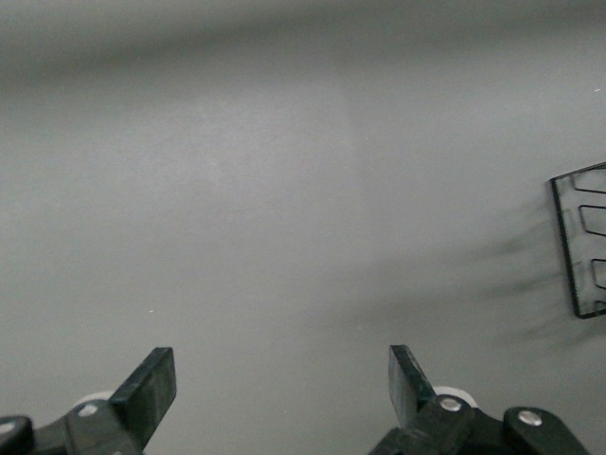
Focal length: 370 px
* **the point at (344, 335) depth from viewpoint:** 0.58 meters
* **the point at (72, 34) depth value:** 0.53 meters
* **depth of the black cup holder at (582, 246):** 0.56 meters
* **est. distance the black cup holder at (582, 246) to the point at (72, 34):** 0.83 meters
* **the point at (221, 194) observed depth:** 0.56 meters
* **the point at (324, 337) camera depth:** 0.58 meters
